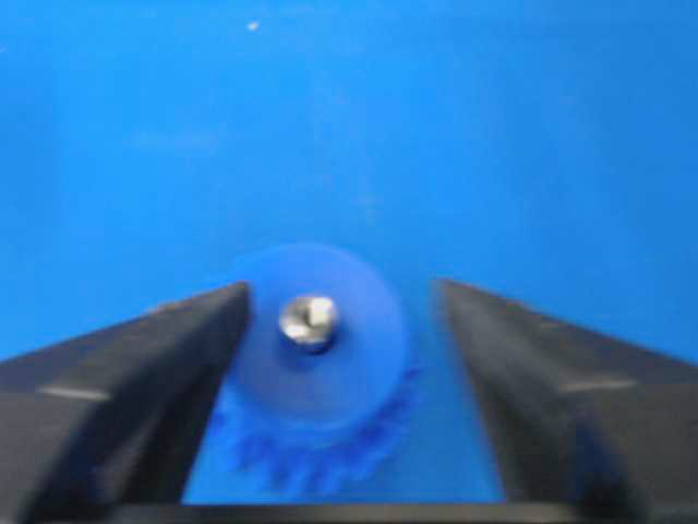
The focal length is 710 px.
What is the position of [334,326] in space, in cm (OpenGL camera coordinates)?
(-0.2, -1.3, -16.6)

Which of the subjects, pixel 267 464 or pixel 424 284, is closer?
pixel 267 464

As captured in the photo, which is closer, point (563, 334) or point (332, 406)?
point (563, 334)

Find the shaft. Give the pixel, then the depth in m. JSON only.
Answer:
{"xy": [309, 319], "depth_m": 0.162}

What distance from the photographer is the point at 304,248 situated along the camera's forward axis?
0.585 feet

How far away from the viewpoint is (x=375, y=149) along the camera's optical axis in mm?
252

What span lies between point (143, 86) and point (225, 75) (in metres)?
0.03

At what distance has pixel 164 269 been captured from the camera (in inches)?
8.72

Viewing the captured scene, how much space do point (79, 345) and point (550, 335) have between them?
68mm

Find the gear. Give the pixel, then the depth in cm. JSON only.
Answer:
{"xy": [316, 361], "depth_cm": 16.5}

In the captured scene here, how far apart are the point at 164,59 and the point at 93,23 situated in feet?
0.10

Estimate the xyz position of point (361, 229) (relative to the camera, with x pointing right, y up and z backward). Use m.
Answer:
(0.006, 0.014, -0.237)

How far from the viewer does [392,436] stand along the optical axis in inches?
6.93

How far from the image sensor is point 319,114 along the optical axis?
256 millimetres

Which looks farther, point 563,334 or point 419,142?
point 419,142

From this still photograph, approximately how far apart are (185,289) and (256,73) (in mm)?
90

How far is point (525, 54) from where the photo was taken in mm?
282

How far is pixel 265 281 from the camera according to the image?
0.17 m

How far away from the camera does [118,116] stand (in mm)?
244
